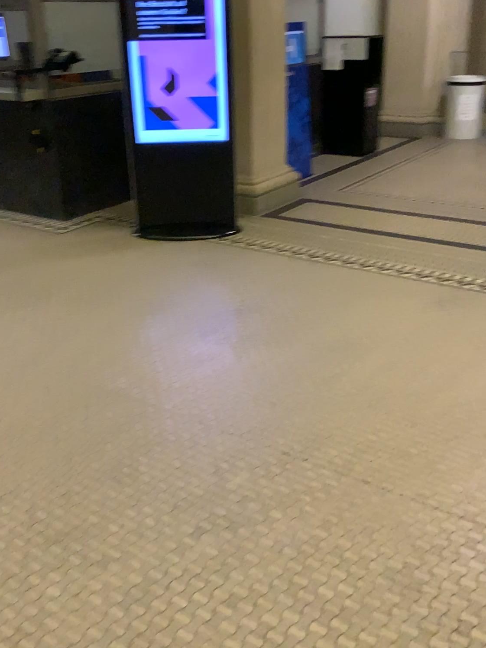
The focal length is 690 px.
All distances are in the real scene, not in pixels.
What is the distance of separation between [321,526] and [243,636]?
469 mm

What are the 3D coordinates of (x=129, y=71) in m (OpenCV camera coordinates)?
(-0.77, -1.72, 4.63)

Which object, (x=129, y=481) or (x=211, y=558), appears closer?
(x=211, y=558)

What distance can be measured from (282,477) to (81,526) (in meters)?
0.68

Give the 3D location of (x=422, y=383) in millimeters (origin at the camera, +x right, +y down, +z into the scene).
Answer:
(763, 252, 2952)

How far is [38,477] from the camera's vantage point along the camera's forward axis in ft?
7.88

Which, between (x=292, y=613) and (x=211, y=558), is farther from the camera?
(x=211, y=558)

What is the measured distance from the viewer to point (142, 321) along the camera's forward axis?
360 cm

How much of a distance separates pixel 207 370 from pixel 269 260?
1527mm

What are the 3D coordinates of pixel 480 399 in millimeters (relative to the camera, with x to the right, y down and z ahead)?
(969, 307, 2829)

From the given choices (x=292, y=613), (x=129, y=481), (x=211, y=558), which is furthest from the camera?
(x=129, y=481)

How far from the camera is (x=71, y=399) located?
289 cm

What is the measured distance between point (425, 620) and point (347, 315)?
1961mm

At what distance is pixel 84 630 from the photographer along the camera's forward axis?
5.95ft

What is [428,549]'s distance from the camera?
2.06 metres

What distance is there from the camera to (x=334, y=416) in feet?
8.96

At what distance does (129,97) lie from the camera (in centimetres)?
471

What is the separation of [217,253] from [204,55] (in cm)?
135

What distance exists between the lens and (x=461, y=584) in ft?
6.33

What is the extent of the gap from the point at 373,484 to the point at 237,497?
18.1 inches

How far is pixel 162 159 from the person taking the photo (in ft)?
15.5

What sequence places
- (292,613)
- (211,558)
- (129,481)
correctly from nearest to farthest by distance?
(292,613) → (211,558) → (129,481)
